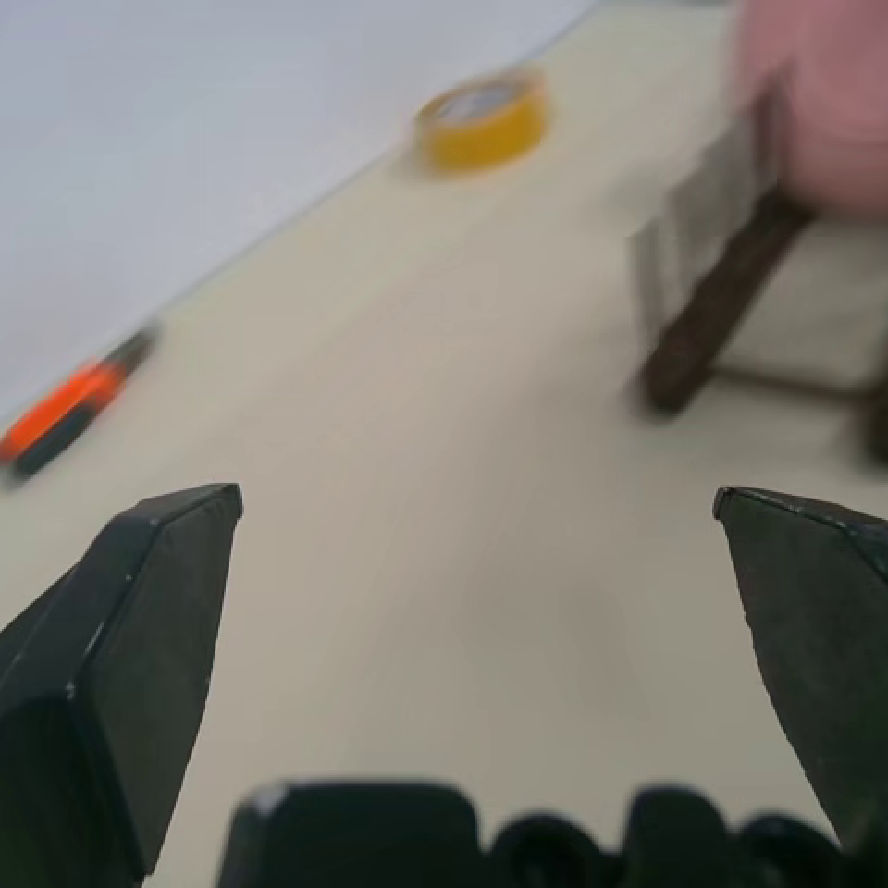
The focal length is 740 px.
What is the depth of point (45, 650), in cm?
6.2
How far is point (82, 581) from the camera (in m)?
0.069
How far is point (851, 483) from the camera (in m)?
0.279
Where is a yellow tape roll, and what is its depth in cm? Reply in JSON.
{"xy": [481, 124], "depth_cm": 57.7}
